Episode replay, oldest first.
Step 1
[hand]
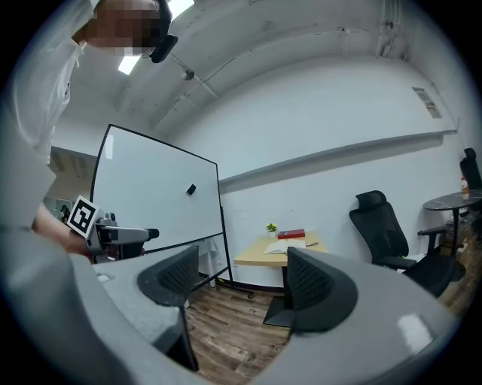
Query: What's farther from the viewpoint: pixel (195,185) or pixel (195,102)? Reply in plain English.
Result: Given pixel (195,185) and pixel (195,102), the farther one from the lens is pixel (195,102).
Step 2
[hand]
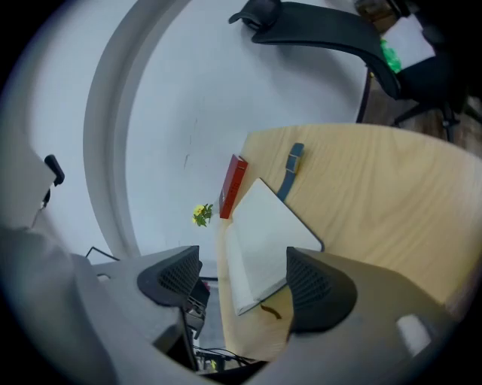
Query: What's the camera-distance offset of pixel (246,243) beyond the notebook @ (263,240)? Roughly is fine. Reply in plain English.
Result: How much farther pixel (246,243) is than the notebook @ (263,240) from the camera: 0.04 m.
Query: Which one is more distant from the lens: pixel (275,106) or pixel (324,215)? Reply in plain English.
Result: Between pixel (324,215) and pixel (275,106), the one that lies farther from the camera is pixel (275,106).
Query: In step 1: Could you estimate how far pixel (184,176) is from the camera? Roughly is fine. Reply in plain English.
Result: Along the camera's viewing axis, pixel (184,176) is 1.01 m out.
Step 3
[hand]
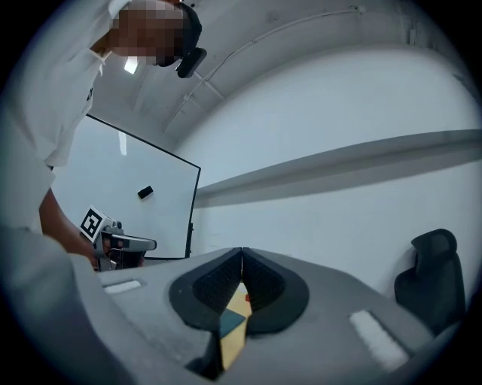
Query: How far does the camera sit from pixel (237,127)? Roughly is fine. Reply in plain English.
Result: Pixel (237,127) lies at roughly 1.01 m from the camera.
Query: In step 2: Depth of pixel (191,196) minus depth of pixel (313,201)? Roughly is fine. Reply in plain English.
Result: From the viewpoint, pixel (191,196) is farther than pixel (313,201) by approximately 0.46 m.
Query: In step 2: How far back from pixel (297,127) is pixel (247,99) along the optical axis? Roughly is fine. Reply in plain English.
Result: From the camera, pixel (247,99) is more distant than pixel (297,127) by 0.24 m.
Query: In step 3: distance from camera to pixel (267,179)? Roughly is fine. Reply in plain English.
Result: Relative to the camera, pixel (267,179) sits at a depth of 0.80 m.
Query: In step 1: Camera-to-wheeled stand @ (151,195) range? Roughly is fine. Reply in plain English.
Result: From the lens, the wheeled stand @ (151,195) is about 0.71 m away.
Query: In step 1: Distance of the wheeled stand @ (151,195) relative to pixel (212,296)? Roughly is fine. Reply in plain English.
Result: Going straight from pixel (212,296) to the wheeled stand @ (151,195) covers 1.35 m.
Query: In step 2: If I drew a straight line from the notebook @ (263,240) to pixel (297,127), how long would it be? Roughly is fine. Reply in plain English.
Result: The distance from the notebook @ (263,240) to pixel (297,127) is 0.20 m.
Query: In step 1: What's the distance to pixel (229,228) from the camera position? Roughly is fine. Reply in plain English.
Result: Seen from the camera, pixel (229,228) lies at a depth of 1.45 m.
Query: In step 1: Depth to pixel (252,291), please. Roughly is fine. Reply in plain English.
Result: Along the camera's viewing axis, pixel (252,291) is 1.02 m out.
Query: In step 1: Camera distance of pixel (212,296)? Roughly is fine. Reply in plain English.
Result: From where the picture was taken, pixel (212,296) is about 1.09 m away.
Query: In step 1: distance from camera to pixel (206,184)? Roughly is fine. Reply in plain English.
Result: The photo places pixel (206,184) at a depth of 1.22 m.
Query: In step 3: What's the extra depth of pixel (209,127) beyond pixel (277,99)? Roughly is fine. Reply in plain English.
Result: Pixel (209,127) is farther from the camera than pixel (277,99) by 0.66 m.
